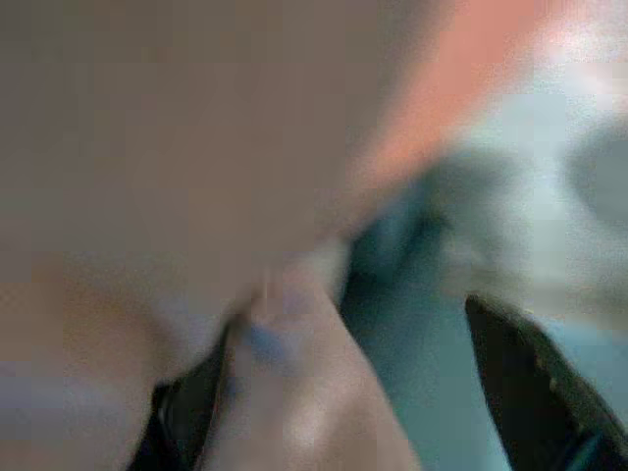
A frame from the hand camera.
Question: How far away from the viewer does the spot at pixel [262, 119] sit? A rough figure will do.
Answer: 8 cm

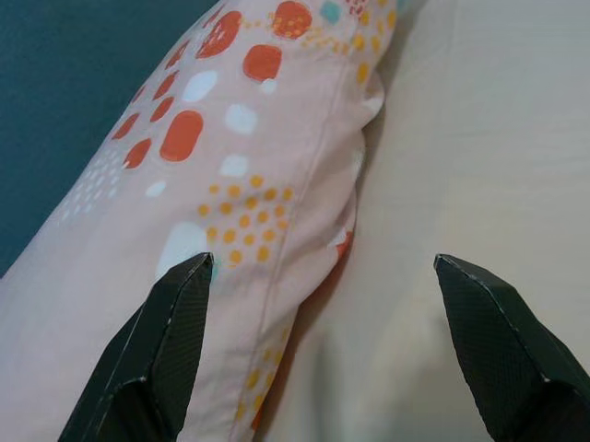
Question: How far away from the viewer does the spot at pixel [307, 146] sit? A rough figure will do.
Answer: 23 cm

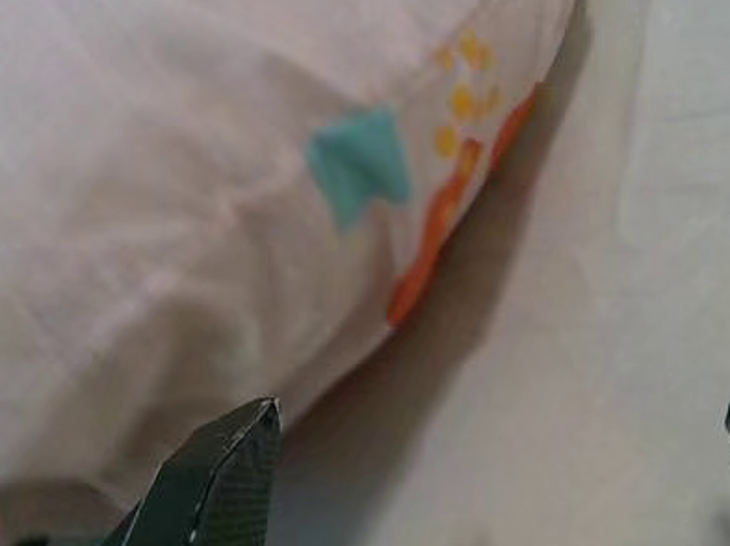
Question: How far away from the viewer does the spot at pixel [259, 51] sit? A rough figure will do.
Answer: 16 cm

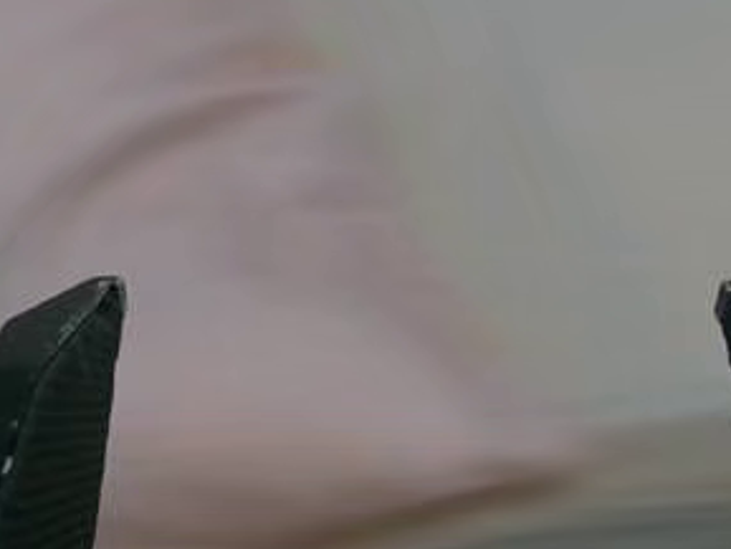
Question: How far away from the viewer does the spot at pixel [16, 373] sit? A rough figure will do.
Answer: 9 cm

